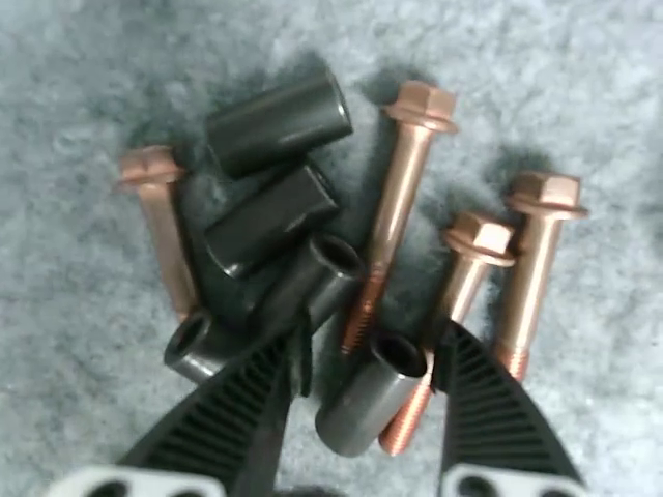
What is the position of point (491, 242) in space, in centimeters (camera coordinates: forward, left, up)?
(11.4, -3.6, 0.2)

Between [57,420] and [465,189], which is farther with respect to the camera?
[57,420]

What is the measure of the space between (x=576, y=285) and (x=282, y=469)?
10.2 centimetres

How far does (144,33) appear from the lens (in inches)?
4.82

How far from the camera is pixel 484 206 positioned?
0.124m

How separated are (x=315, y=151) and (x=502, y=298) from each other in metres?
0.065

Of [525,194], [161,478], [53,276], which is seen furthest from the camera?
[53,276]

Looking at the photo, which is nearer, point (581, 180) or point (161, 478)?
point (161, 478)

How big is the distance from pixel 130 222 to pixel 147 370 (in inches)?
1.77

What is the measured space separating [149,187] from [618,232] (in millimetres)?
122

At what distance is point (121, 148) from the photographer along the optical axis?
12.9cm

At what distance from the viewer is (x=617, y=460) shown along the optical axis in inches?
5.32

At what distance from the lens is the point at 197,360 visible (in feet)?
0.376

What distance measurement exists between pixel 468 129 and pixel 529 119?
15mm

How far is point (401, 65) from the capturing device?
4.69 inches

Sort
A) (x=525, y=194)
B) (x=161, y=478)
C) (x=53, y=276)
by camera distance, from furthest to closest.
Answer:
(x=53, y=276) → (x=525, y=194) → (x=161, y=478)

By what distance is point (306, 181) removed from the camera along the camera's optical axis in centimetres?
11.2

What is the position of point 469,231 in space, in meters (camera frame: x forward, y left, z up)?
(0.116, -0.031, 0.004)

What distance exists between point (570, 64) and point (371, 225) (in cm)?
6.3

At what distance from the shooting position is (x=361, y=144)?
12.4cm

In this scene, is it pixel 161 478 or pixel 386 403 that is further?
pixel 386 403

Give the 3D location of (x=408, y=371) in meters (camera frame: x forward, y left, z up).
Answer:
(0.116, -0.016, -0.030)

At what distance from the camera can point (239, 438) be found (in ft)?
0.286
